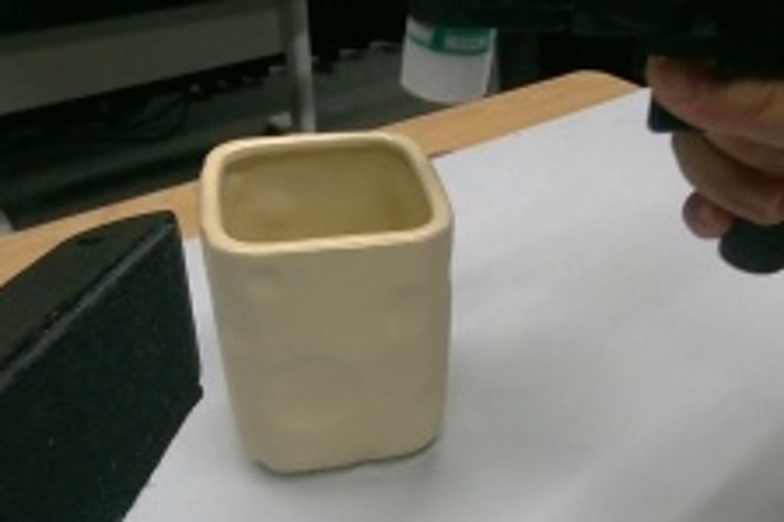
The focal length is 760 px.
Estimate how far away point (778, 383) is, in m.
0.354
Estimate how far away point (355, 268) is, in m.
0.243
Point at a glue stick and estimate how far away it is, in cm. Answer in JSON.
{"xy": [449, 78], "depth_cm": 23.5}
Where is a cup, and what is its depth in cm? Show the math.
Pixel: (327, 208)
Edge pixels: (325, 134), (325, 467)
Span in the image = 467 - 134 = 333 px
Actual span ≈ 12.9 cm
Distance from the camera = focal length × actual span / span in the image = 760 × 12.9 / 333 = 29.4 cm
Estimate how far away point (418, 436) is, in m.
0.300
